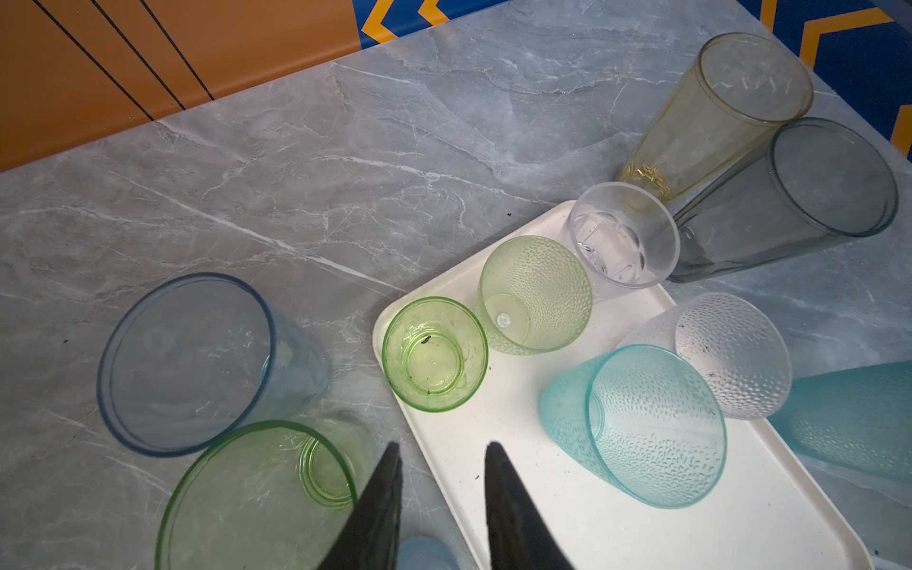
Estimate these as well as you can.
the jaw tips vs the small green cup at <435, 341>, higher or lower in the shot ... lower
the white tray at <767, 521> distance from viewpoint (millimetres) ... 267
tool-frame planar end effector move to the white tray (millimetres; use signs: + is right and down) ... 272, 201
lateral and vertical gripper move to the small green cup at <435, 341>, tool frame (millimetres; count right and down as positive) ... -6, 93
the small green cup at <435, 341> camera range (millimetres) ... 296
